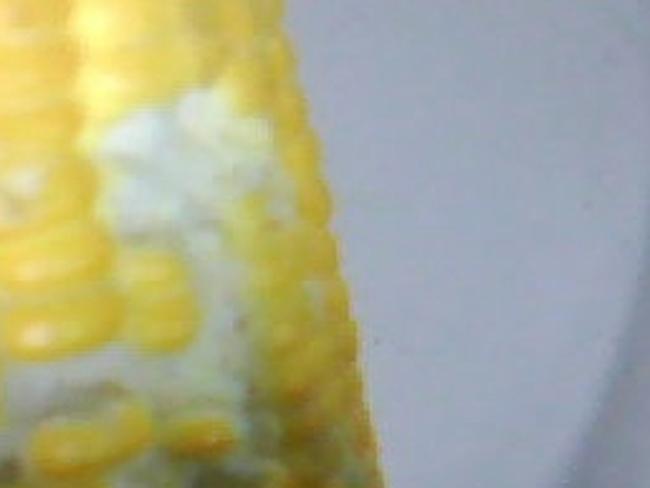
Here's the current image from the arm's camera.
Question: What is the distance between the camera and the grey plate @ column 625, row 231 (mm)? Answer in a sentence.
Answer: The grey plate @ column 625, row 231 sits 210 millimeters from the camera.

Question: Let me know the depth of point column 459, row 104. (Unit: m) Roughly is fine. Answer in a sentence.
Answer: The range from the camera to point column 459, row 104 is 0.22 meters.

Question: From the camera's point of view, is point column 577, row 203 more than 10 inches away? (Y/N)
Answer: N

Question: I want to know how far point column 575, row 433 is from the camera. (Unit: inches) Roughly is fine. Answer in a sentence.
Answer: In this image, the depth of point column 575, row 433 is roughly 8 inches.

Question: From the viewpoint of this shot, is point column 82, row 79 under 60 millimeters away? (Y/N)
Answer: N

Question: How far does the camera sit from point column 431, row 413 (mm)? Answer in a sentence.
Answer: The estimated depth of point column 431, row 413 from the camera is 216 millimeters.

